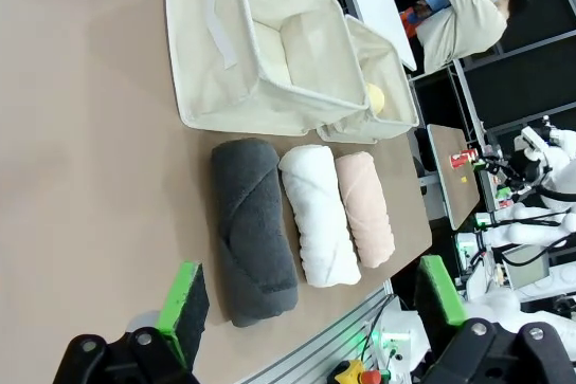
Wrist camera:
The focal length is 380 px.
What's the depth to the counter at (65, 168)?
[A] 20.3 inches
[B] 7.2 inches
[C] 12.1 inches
[C]
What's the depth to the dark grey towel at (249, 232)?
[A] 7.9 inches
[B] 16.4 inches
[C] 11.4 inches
[B]
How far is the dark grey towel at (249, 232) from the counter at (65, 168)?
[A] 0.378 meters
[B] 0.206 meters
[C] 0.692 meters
[B]
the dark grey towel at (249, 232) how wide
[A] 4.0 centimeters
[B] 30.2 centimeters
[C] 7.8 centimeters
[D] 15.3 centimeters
[C]
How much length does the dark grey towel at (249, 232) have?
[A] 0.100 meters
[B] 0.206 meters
[B]
